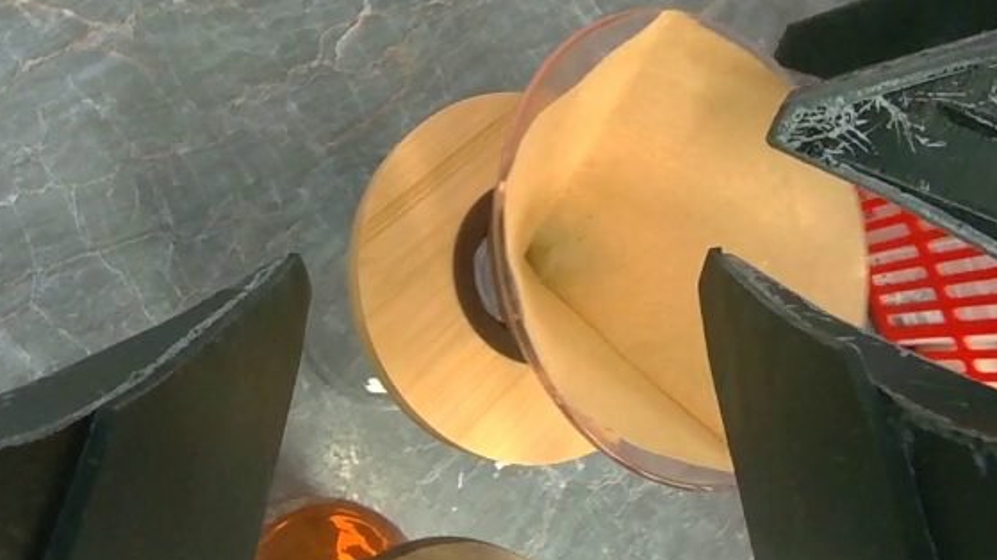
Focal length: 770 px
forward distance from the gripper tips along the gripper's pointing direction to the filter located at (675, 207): 0.05 metres
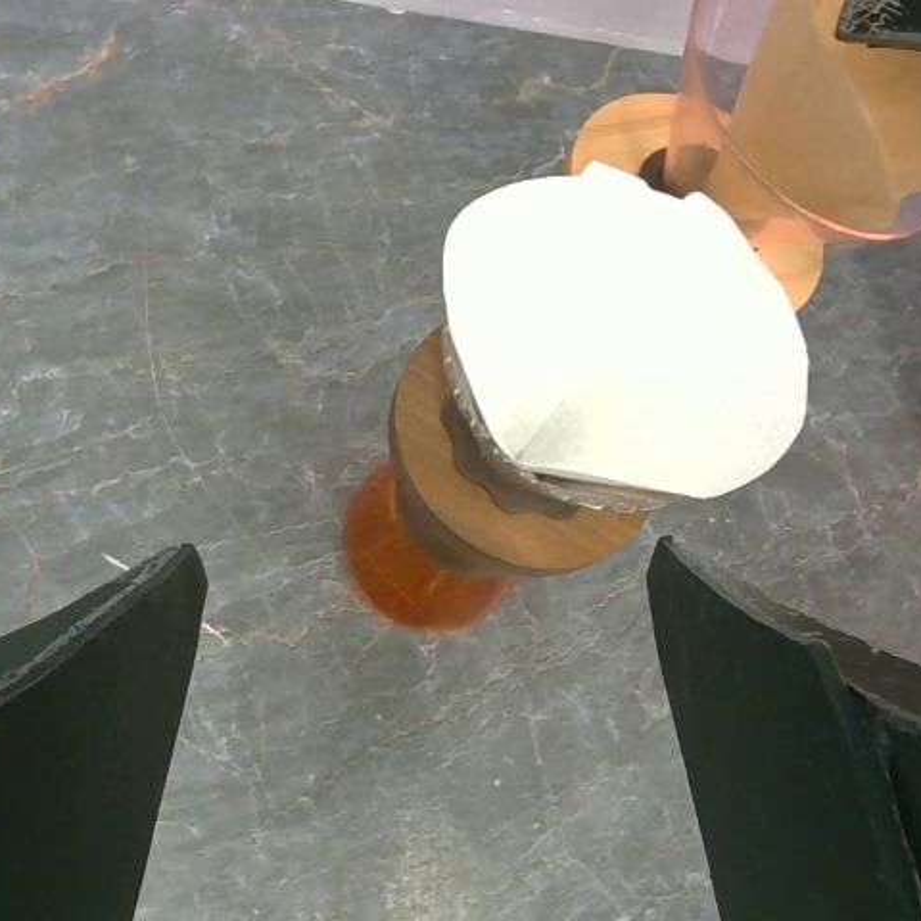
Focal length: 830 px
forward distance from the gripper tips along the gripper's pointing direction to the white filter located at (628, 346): 0.08 metres
